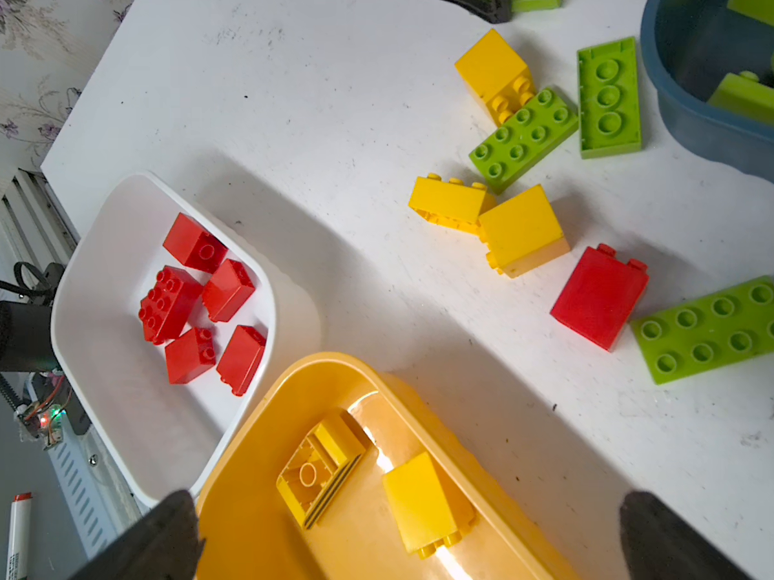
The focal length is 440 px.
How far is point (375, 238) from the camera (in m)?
0.32
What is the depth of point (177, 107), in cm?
47.1
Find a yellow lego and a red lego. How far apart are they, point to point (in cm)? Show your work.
Yellow lego: pixel (494, 72), depth ≈ 26.7 cm
Red lego: pixel (606, 285), depth ≈ 21.3 cm
Offset across the image ≈ 12.8 cm
Depth offset = 26.7 − 21.3 = 5.4 cm
Total distance = √(offset across the image² + depth offset²) = √(12.8² + 5.4²) = 13.9 cm
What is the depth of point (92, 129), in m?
0.55
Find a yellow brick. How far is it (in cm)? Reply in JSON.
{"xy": [433, 511], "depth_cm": 22.5}
